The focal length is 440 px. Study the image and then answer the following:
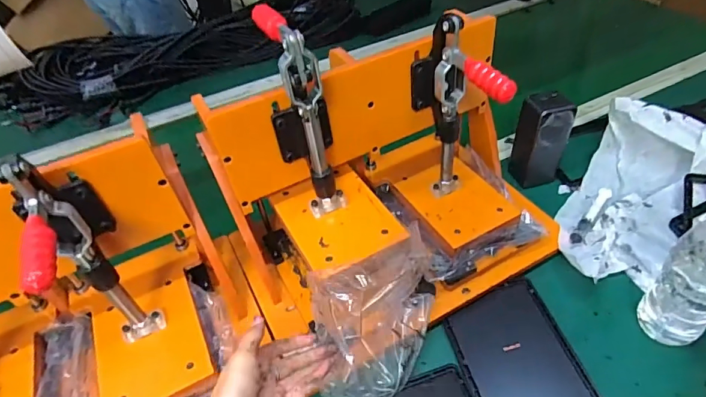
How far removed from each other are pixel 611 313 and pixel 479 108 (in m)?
0.290

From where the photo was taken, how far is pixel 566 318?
0.487m

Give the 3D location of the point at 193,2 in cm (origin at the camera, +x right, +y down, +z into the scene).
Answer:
(-59.3, -73.2, 170.3)

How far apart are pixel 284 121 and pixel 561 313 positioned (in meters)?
0.371

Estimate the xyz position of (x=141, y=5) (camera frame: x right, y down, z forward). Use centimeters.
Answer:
(-64.0, -58.5, 138.9)

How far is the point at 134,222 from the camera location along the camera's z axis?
44.6cm

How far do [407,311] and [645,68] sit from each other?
42.77 inches

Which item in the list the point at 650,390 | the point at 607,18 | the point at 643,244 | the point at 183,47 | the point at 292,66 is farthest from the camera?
the point at 607,18

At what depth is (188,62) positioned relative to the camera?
995mm

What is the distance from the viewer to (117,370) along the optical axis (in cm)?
44.0

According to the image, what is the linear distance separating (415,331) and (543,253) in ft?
0.638

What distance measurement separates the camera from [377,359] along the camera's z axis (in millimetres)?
451

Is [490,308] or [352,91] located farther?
[490,308]

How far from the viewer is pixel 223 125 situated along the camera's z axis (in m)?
0.415

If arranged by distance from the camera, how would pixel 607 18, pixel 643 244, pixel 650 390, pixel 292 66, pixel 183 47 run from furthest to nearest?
pixel 607 18, pixel 183 47, pixel 643 244, pixel 650 390, pixel 292 66

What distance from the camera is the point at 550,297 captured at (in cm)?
50.3

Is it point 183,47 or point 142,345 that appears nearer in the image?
point 142,345

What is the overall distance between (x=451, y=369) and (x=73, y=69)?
1003 mm

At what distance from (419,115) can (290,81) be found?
0.189 metres

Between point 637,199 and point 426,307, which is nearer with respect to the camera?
point 426,307

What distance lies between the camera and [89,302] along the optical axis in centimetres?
50.5

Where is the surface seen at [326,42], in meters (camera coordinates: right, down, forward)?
(-0.058, -0.357, 1.030)

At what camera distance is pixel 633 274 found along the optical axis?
51.6cm
